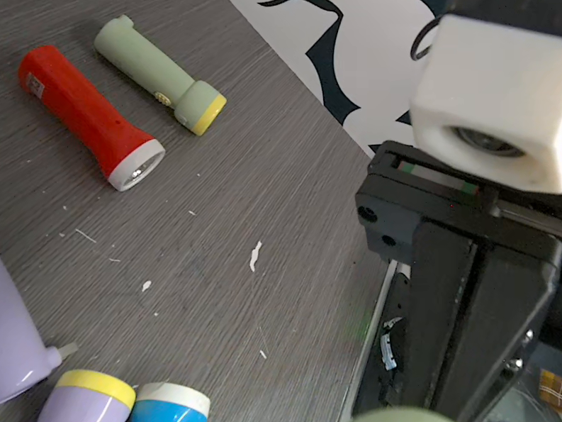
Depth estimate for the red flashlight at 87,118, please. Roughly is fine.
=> 41 cm
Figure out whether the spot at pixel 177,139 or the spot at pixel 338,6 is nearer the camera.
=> the spot at pixel 177,139
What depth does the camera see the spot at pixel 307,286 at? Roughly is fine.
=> 52 cm
